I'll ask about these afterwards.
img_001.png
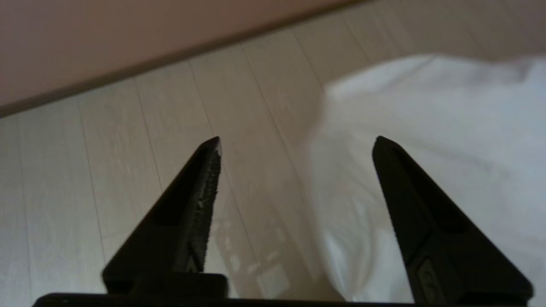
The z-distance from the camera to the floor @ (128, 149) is 87 centimeters.
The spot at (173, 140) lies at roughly 87 centimeters from the camera.
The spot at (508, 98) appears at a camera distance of 28 centimeters.
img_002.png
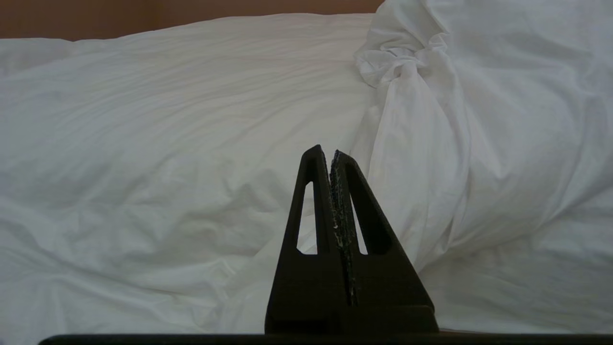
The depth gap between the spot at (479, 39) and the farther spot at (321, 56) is 35 centimeters.
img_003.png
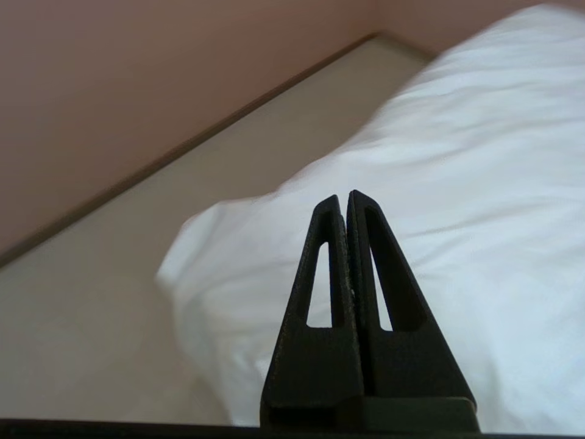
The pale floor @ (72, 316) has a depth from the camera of 97 centimeters.
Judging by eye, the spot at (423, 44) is 231 centimeters from the camera.
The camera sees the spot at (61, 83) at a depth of 91 centimeters.
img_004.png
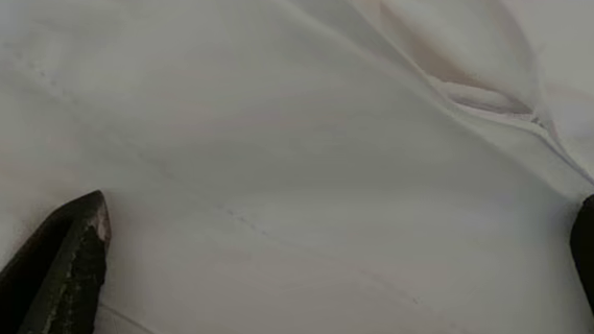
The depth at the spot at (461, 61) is 14 centimeters.
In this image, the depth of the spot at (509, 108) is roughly 14 centimeters.
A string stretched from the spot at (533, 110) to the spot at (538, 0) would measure 3 centimeters.
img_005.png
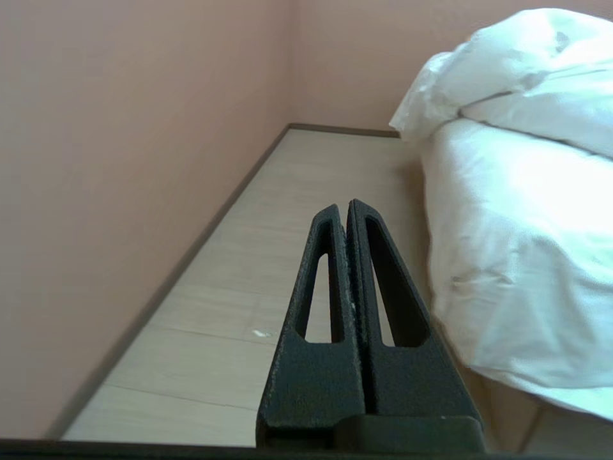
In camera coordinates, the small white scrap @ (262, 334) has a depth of 107 centimeters.
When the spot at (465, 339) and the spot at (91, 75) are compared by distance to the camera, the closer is the spot at (465, 339).
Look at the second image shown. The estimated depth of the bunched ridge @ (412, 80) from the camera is 39 centimeters.
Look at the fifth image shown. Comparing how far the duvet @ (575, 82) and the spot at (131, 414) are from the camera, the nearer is the duvet @ (575, 82).
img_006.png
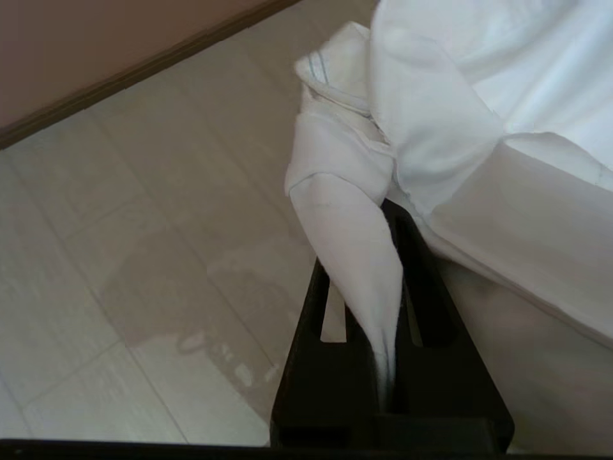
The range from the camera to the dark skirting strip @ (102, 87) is 95 centimeters.
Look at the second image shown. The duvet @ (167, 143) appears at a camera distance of 44 centimeters.
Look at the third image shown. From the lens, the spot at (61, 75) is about 90 centimeters away.
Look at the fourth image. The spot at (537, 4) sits 16 centimeters from the camera.
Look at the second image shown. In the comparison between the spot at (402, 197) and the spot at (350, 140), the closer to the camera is the spot at (402, 197).
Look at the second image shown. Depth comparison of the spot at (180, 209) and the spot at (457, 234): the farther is the spot at (180, 209).
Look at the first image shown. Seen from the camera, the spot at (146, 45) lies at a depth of 87 centimeters.
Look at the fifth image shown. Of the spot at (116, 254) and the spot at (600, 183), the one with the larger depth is the spot at (116, 254).
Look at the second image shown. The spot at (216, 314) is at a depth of 38 centimeters.
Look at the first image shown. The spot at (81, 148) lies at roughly 87 centimeters from the camera.
